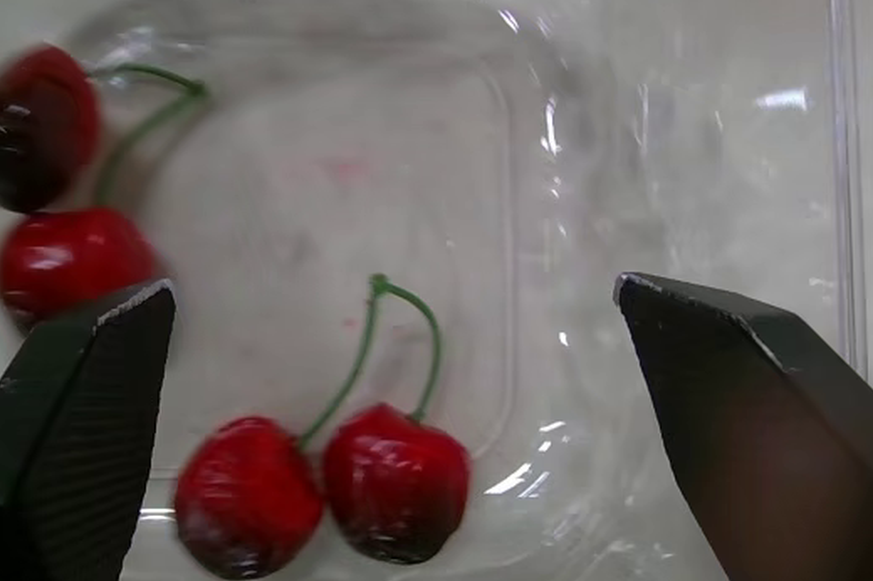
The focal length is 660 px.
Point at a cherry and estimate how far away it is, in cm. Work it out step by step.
Pixel: (247, 504)
Opposite edges: (193, 555), (298, 450)
Apparent size = √((298 − 193)² + (555 − 450)²) = 148 px
True size ≈ 3.0 cm
Distance from the camera = focal length × true size / apparent size = 660 × 3.0 / 148 = 13.4 cm
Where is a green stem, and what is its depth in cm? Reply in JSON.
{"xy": [378, 282], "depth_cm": 15.9}
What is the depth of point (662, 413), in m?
0.090
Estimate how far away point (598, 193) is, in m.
0.159
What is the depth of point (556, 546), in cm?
15.4
